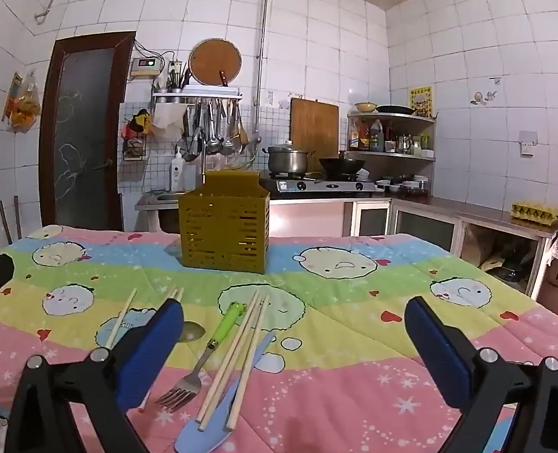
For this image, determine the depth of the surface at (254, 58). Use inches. 65.9 inches
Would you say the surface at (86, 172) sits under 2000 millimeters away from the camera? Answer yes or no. yes
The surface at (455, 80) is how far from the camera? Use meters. 1.551 meters
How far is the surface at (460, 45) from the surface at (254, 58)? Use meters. 1.661 meters
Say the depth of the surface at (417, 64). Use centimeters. 185.9 centimeters
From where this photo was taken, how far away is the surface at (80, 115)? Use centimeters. 130.6 centimeters
